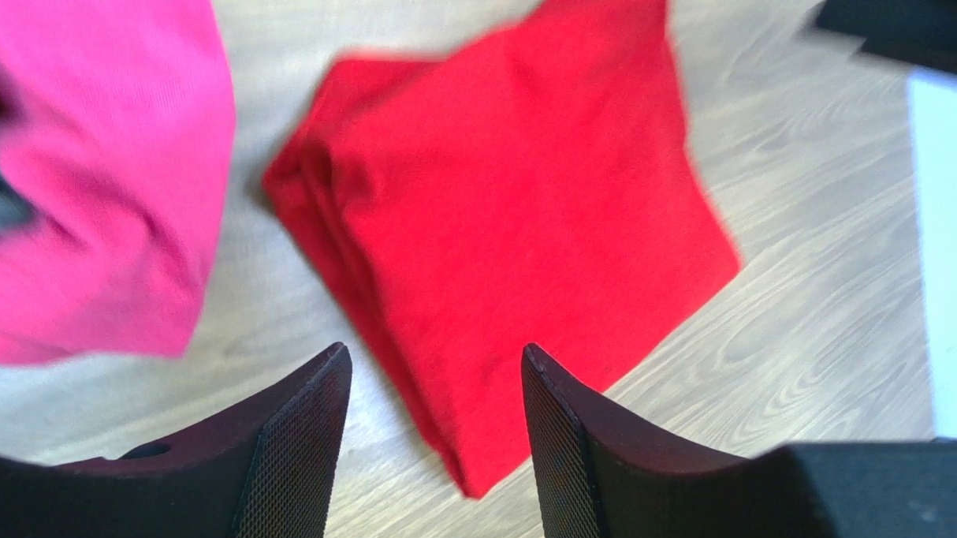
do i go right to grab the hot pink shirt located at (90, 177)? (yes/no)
no

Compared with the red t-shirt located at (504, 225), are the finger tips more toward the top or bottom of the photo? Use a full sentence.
The finger tips are closer to the bottom edge than the red t-shirt located at (504, 225).

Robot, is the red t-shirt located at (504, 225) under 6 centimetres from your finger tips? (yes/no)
no

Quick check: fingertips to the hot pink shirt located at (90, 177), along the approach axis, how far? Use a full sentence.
Projected onto the approach axis, the distance from the fingertips to the hot pink shirt located at (90, 177) comes to 0.9 centimetres.

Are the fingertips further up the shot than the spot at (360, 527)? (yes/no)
Yes.

